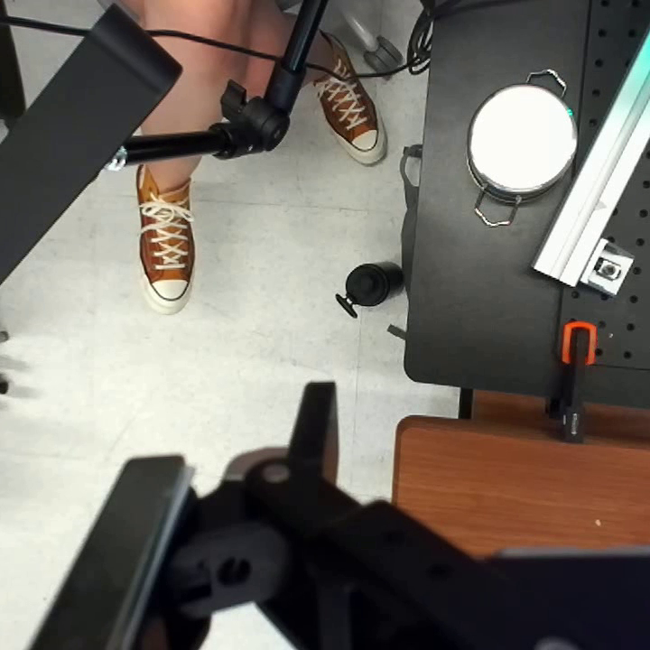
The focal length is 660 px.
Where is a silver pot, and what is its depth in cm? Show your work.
Position in the image: (523, 127)
Endpoints: (467, 155), (576, 141)
Size in pixels = sqrt((576 - 467)**2 + (155 - 141)**2) = 110 px
Actual size ~ 8.5 cm
Depth = focal length * actual size / size in pixels = 660 * 8.5 / 110 = 51.0 cm
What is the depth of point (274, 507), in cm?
10.8
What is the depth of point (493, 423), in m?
0.664
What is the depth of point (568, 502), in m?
0.627
